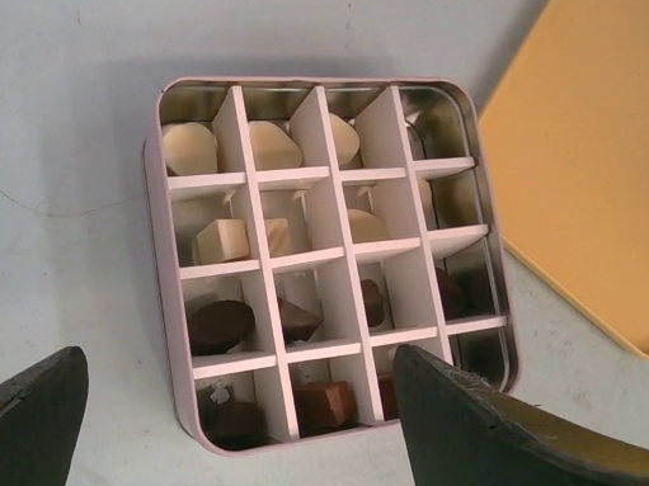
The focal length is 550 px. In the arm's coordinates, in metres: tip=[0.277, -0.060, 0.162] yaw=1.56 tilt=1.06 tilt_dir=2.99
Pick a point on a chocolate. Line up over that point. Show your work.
Chocolate: at (222, 321)
Spot straight below the gripper: (183, 363)
Error right in the picture: about 0.023 m
Error up in the picture: about 0.022 m
Picture right, in the arm's axes = (cos(yaw), sin(yaw)) = (cos(1.56), sin(1.56)) = (0.011, 1.000)
Picture up, in the arm's axes = (-sin(yaw), cos(yaw)) = (-1.000, 0.011)
Move = error right * picture right + error up * picture up = 0.023 * (0.011, 1.000) + 0.022 * (-1.000, 0.011) = (-0.022, 0.023) m
New position = tip + move = (0.277, -0.060) + (-0.022, 0.023) = (0.255, -0.037) m
Length of the move = sqrt((-0.022)^2 + 0.023^2) = 0.032 m
Lined up already (within 0.02 m)? 0.032 >= 0.02, so no
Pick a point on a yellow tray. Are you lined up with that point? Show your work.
Yellow tray: at (630, 114)
Spot straight below the gripper: (183, 363)
Error right in the picture: about 0.347 m
Error up in the picture: about 0.193 m
Picture right, in the arm's axes = (cos(yaw), sin(yaw)) = (cos(1.56), sin(1.56)) = (0.011, 1.000)
Picture up, in the arm's axes = (-sin(yaw), cos(yaw)) = (-1.000, 0.011)
Move = error right * picture right + error up * picture up = 0.347 * (0.011, 1.000) + 0.193 * (-1.000, 0.011) = (-0.189, 0.349) m
New position = tip + move = (0.277, -0.060) + (-0.189, 0.349) = (0.088, 0.289) m
Length of the move = sqrt((-0.189)^2 + 0.349^2) = 0.397 m
Lined up (within 0.02 m)? 0.397 >= 0.02, so no
